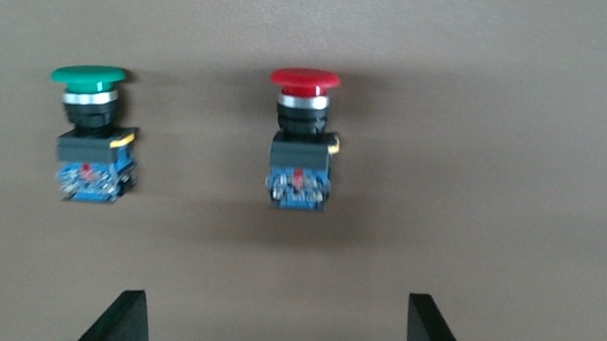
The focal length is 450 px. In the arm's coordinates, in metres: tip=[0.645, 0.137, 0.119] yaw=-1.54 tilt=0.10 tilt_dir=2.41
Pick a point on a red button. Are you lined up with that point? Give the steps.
Red button: at (304, 142)
Spot straight below the gripper: (301, 215)
Offset right in the image ≈ 0.001 m
Offset up in the image ≈ 0.043 m
Image right, in the arm's axes = (cos(yaw), sin(yaw)) = (cos(-1.54), sin(-1.54)) = (0.031, -1.000)
Image up, in the arm's axes = (-sin(yaw), cos(yaw)) = (1.000, 0.031)
Move = offset right * image right + offset up * image up = 0.001 * (0.031, -1.000) + 0.043 * (1.000, 0.031) = (0.043, 0.000) m
Target = tip + move = (0.645, 0.137) + (0.043, 0.000) = (0.688, 0.137) m
Distance to move = sqrt(0.043^2 + 0.000^2) = 0.043 m
Lined up (within 0.02 m)? 0.043 >= 0.02, so no
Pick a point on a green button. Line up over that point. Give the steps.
Green button: at (90, 134)
Spot straight below the gripper: (301, 215)
Offset right in the image ≈ -0.125 m
Offset up in the image ≈ 0.047 m
Image right, in the arm's axes = (cos(yaw), sin(yaw)) = (cos(-1.54), sin(-1.54)) = (0.031, -1.000)
Image up, in the arm's axes = (-sin(yaw), cos(yaw)) = (1.000, 0.031)
Move = offset right * image right + offset up * image up = -0.125 * (0.031, -1.000) + 0.047 * (1.000, 0.031) = (0.043, 0.126) m
Target = tip + move = (0.645, 0.137) + (0.043, 0.126) = (0.688, 0.263) m
Distance to move = sqrt(0.043^2 + 0.126^2) = 0.133 m
Lined up before moving (within 0.02 m)? 0.133 >= 0.02, so no
